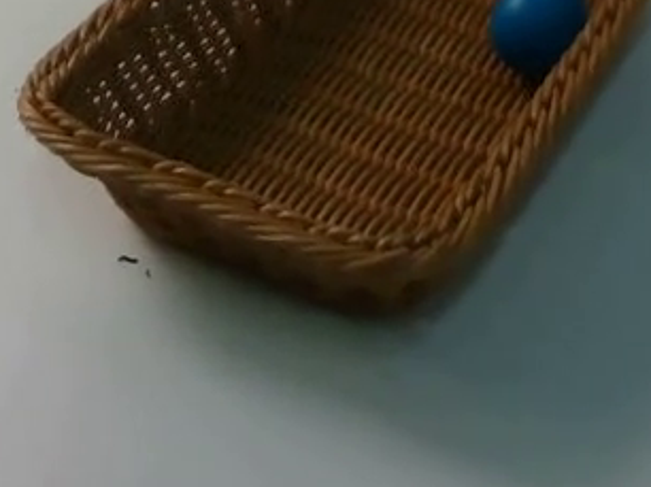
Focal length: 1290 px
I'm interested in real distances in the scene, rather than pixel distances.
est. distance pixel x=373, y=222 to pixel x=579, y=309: 8.9 cm
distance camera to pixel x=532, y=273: 51.8 cm
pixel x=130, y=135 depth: 55.0 cm
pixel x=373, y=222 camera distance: 52.5 cm
